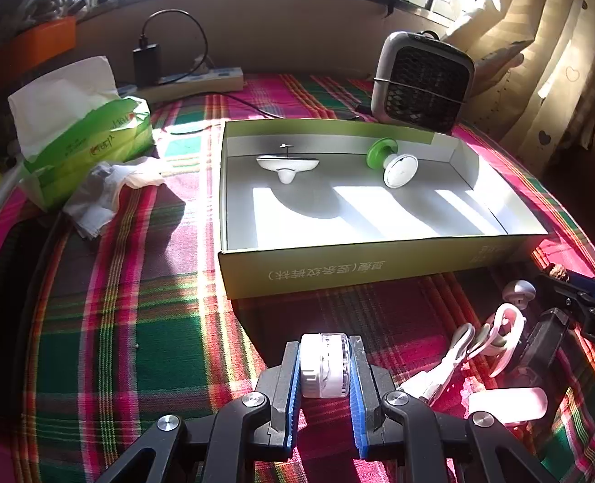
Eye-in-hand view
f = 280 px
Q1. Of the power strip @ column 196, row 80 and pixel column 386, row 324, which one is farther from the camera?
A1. power strip @ column 196, row 80

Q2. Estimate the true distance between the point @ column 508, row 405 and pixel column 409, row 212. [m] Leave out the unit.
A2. 0.154

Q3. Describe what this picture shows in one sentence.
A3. A gripper holds a small white and clear cylindrical object above a table with a colorful plaid cloth, where an open box, a pack of tissues, cables and other small items are laid out in sunlight.

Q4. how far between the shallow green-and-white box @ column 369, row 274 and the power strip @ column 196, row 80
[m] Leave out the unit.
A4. 0.381

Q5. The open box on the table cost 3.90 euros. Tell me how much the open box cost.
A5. 3.90 euros

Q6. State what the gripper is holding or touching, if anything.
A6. The gripper is holding a small white and clear cylindrical object between its jaws.

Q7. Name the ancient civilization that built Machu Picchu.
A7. The Inca

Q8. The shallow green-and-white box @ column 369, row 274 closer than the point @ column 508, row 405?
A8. No

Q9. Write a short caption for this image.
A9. A gripper at work over a sunlit table with a plaid cloth.

